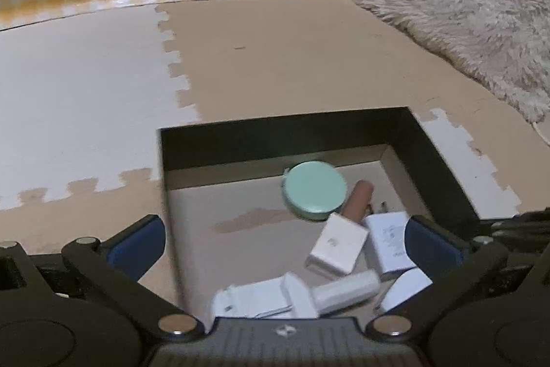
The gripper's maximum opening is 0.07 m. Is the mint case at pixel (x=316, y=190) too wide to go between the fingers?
No
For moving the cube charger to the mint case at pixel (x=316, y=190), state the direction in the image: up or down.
up
